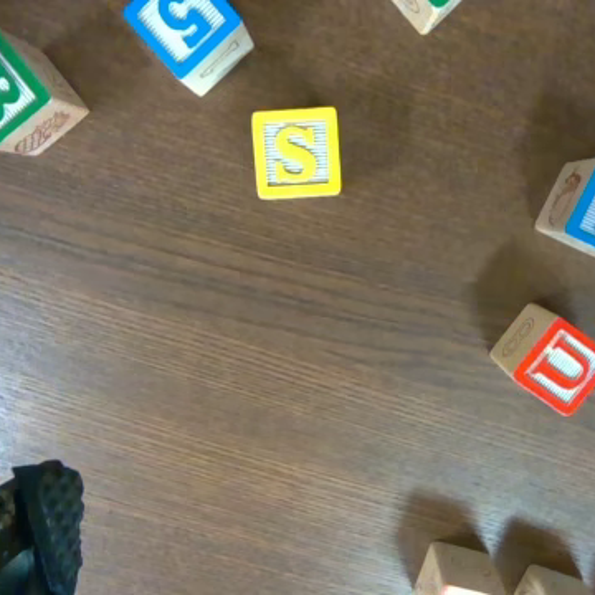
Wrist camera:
**Question:** In the image from the wrist camera, what shift lines the gripper up on the block located at column 12, row 98? Use m.
**Answer:** left 0.12; up 0.05

**Question:** How deep is the block located at column 12, row 98 relative to the fingertips, in the gripper's pointing direction? Use m. Digits only.
**Answer:** 0.13

